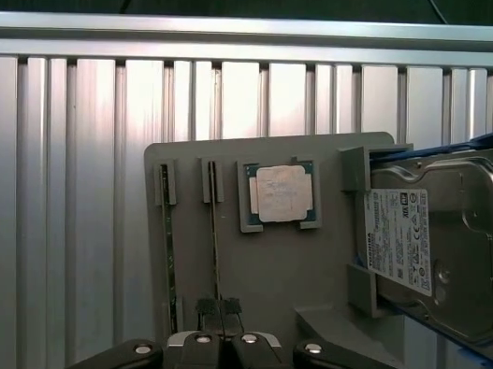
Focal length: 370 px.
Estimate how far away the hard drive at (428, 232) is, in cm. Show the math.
Actual span ~ 10.1 cm
Edges: (428, 156), (428, 326)
Apparent span = 326 - 156 = 170 px
Distance from the camera = focal length * actual span / apparent span = 370 * 10.1 / 170 = 22.0 cm
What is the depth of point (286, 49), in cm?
31.0
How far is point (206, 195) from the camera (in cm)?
27.9
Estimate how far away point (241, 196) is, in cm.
28.9
